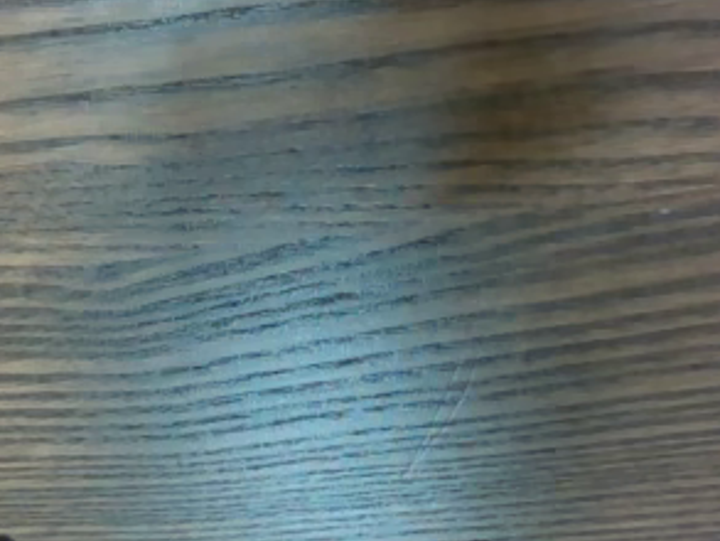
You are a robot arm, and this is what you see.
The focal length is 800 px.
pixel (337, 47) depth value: 5 in
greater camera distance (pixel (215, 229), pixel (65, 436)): Pixel (65, 436)
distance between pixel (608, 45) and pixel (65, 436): 5 in
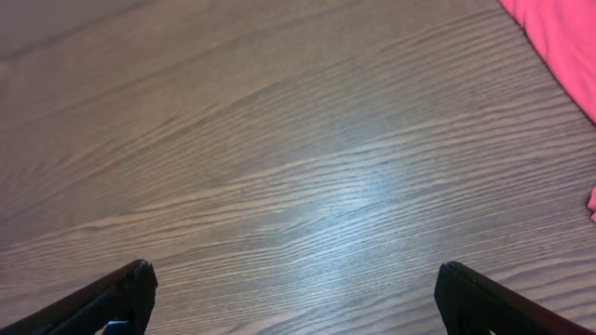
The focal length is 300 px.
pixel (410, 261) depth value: 12 in
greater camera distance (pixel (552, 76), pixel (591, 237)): Pixel (552, 76)
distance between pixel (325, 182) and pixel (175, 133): 9 in
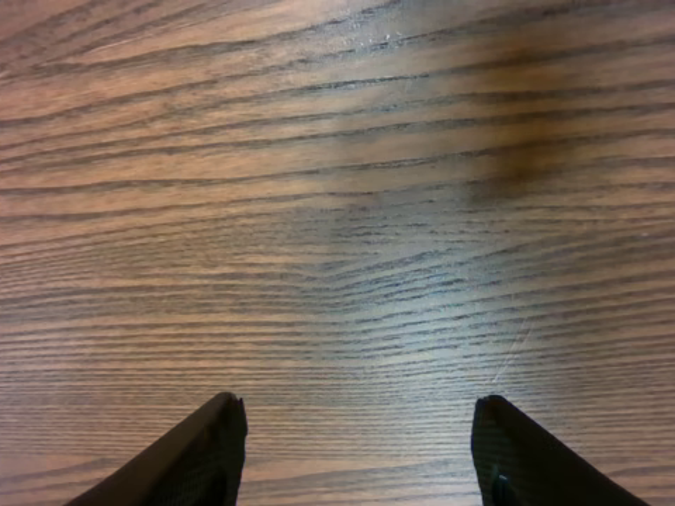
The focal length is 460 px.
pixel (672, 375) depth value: 5 in
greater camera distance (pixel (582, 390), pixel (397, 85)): Pixel (582, 390)
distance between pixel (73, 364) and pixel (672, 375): 9 in
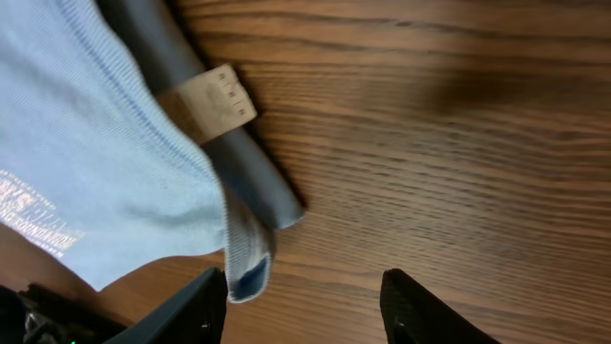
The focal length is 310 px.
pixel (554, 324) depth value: 6 in
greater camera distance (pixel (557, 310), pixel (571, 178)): Pixel (557, 310)
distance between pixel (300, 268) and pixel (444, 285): 3 in
